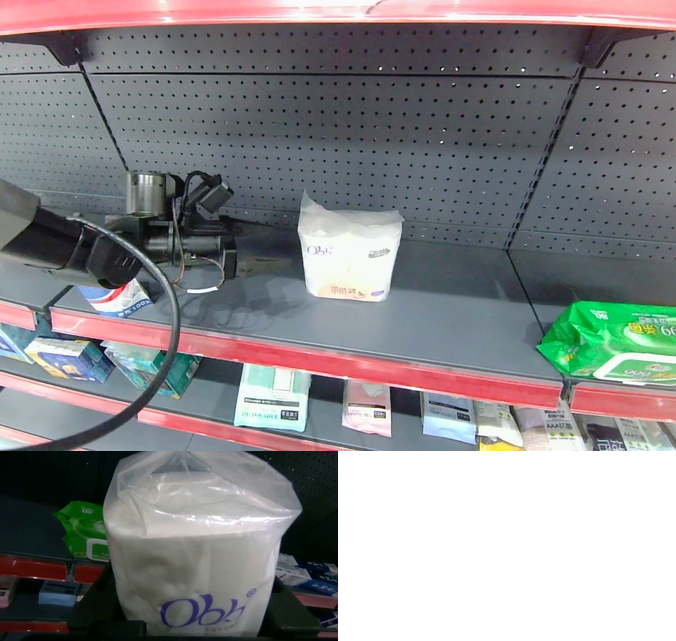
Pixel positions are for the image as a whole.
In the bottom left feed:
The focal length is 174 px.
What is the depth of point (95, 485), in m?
0.494
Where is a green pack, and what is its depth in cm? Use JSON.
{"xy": [84, 530], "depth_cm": 27.4}
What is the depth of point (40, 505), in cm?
39.3
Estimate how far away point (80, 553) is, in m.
0.320
